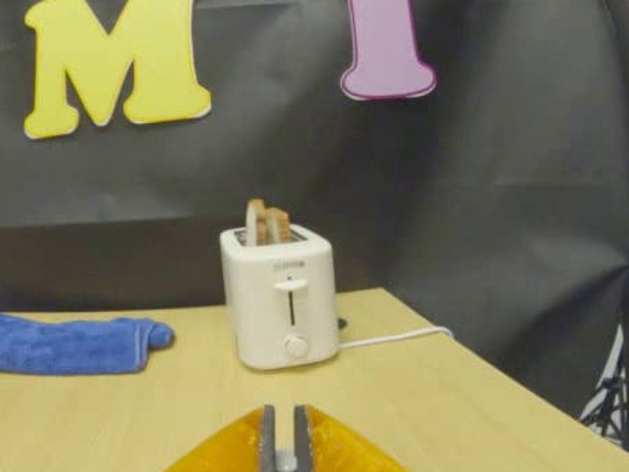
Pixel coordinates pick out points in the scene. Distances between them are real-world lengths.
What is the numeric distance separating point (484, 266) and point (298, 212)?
1.083 feet

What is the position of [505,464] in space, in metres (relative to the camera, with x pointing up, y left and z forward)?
(-0.204, -0.158, 0.295)

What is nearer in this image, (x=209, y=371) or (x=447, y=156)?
(x=209, y=371)

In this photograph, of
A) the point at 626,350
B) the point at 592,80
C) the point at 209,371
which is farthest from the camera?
the point at 626,350

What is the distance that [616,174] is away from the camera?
0.64 m

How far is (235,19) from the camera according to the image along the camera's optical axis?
664mm

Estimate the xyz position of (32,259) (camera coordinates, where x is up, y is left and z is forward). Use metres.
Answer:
(-0.046, 0.525, 0.724)

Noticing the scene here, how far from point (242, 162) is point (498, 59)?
18.25 inches

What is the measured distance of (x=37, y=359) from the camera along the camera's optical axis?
1.685ft

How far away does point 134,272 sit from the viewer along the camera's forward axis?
0.75 meters

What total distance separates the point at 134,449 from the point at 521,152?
2.313 ft

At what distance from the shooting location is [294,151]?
2.324 feet

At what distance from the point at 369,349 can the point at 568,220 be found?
0.42 meters

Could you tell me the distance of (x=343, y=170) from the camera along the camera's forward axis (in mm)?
725

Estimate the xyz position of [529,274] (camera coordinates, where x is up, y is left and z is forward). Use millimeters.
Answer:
(-70, -367, 704)

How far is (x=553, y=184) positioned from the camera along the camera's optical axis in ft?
2.20

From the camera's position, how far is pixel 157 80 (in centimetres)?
68.2

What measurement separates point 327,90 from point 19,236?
622 millimetres

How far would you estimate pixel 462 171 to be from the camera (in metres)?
0.70

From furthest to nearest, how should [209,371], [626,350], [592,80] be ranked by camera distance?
1. [626,350]
2. [592,80]
3. [209,371]

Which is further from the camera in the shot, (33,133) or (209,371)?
(33,133)

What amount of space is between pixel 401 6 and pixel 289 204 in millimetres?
423

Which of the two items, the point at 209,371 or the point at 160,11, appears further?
the point at 160,11
